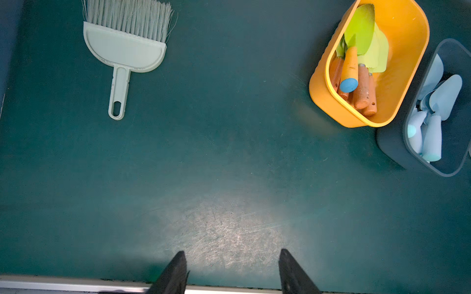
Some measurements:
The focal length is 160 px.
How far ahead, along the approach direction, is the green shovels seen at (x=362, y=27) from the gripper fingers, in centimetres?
about 32.7 centimetres
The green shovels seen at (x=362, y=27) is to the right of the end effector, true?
yes
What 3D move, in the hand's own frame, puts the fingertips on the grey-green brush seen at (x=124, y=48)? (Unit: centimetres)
17.3 centimetres left, then 11.2 centimetres up, then 24.6 centimetres forward
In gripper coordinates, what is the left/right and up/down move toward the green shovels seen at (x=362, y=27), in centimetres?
25.1 centimetres right, then 15.1 centimetres up
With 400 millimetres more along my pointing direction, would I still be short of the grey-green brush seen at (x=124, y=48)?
no
